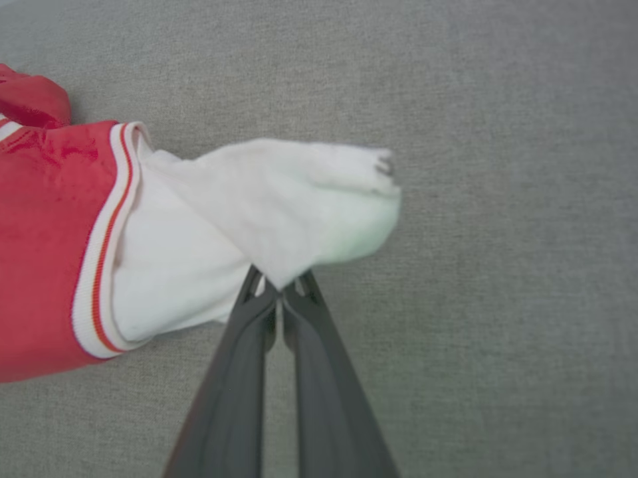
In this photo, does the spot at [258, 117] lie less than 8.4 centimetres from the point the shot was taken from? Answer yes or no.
No.
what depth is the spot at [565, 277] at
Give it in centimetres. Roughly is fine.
15 centimetres.
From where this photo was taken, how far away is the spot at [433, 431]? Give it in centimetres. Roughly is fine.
14 centimetres.
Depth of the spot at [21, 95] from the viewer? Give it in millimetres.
164 millimetres.
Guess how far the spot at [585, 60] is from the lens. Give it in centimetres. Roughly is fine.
18 centimetres.
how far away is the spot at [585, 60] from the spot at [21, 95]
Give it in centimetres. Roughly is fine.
31 centimetres.
